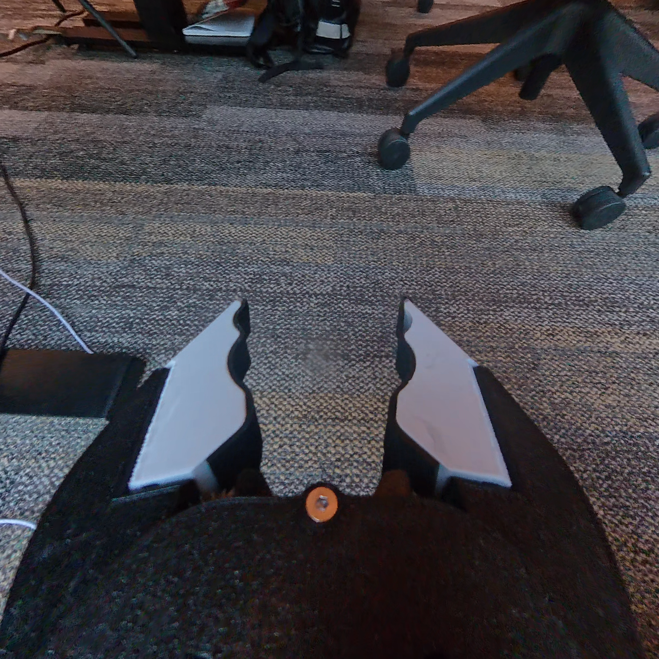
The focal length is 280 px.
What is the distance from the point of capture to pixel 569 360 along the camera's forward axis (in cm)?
38.2

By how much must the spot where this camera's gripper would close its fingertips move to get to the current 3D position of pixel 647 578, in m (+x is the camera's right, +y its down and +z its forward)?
(0.310, 0.258, 0.118)

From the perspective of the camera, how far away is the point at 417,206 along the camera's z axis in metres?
0.532

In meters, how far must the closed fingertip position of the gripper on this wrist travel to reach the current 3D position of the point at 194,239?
0.423

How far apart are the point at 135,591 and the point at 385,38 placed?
1384 millimetres

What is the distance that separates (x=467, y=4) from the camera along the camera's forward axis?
3.783 feet

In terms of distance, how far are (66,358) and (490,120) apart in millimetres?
982

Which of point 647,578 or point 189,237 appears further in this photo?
point 189,237

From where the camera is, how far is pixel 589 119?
712 millimetres

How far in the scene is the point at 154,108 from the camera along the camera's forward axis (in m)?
0.682

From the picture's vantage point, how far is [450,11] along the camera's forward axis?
110.2cm

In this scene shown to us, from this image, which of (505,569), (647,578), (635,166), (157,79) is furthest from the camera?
(157,79)

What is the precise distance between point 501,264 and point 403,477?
1.674ft

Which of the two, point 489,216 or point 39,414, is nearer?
point 39,414

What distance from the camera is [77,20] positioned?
0.916m

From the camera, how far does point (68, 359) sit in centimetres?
33.1

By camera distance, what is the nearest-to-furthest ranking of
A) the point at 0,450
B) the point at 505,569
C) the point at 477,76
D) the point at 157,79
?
the point at 505,569, the point at 0,450, the point at 477,76, the point at 157,79

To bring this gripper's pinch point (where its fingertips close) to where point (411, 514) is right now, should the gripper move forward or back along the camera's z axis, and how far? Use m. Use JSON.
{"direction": "back", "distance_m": 0.102}

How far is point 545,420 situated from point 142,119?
989mm

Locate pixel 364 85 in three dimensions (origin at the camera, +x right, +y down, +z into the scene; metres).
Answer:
(0.098, -0.675, 0.767)

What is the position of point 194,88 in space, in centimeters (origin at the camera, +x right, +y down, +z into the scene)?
(-35.9, -64.1, 73.6)

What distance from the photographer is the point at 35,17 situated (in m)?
0.957

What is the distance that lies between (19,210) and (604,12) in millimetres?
1103

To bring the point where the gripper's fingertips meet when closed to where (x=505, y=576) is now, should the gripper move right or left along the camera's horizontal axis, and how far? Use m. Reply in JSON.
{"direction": "right", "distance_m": 0.028}

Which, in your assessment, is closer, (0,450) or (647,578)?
(647,578)

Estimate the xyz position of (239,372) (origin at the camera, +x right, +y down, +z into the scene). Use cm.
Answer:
(-3.0, 1.4, 9.3)

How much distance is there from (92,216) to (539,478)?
0.684m
